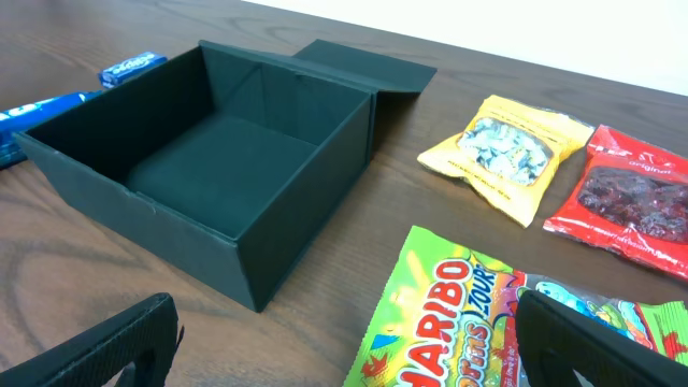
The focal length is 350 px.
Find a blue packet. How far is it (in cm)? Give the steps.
Location: (115, 74)
Endpoints: (101, 82), (157, 54)
Apparent size = √((157 − 101)² + (82 − 54)²) = 63 px
Physical size ≈ 7.8 cm
Depth = focal length × physical size ÷ apparent size = 350 × 7.8 ÷ 63 = 43.3 cm
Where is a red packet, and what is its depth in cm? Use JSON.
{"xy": [621, 214], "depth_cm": 27.2}
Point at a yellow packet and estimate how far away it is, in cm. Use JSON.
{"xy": [512, 146], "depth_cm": 33.1}
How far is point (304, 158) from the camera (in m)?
0.35
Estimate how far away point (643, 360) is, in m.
0.06
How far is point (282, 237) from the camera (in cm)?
22.4
